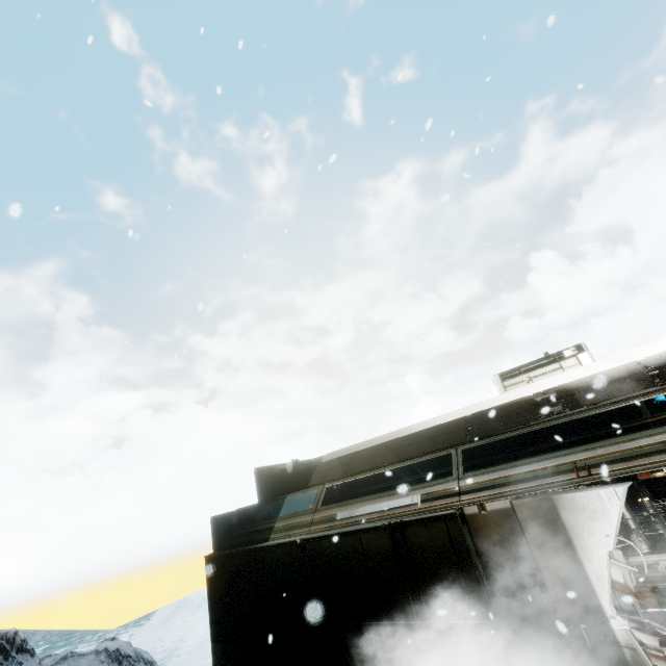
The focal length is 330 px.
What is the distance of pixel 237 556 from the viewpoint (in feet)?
27.1

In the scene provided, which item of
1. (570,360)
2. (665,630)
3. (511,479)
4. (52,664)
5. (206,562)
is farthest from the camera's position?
(52,664)

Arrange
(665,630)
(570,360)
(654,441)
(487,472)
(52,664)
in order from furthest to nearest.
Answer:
(52,664), (570,360), (487,472), (654,441), (665,630)

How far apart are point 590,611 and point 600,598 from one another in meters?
0.24

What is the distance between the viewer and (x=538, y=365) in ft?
33.4

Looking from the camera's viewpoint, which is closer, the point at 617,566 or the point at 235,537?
the point at 617,566

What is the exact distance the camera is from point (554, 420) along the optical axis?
5902 mm

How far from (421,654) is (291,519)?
378cm

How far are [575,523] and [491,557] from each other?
1.62m

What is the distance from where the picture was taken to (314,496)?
8375 mm

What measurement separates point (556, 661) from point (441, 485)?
258cm

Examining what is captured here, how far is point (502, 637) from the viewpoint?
4879mm

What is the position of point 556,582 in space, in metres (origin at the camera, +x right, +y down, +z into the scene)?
(2.97, 3.32, 4.44)

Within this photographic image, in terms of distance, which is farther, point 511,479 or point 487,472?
point 487,472

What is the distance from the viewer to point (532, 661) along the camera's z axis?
4.76 meters

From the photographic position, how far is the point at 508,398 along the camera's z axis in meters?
8.14

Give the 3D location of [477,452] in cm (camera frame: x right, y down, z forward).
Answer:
(506, 418, 1169)

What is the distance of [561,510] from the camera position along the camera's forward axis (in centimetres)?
441

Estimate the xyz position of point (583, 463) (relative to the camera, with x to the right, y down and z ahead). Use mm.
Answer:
(3778, 1972, 5027)

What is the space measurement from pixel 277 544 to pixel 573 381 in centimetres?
753

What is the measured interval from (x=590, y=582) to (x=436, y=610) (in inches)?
95.6

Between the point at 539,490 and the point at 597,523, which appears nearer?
the point at 597,523

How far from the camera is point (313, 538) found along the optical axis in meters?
7.05
